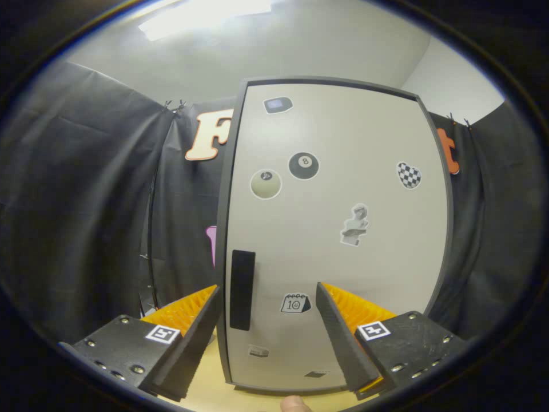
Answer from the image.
- estimated depth of pixel (179, 206): 79 centimeters
- pixel (363, 118) depth: 25 centimeters
- measured depth of pixel (186, 166): 82 centimeters
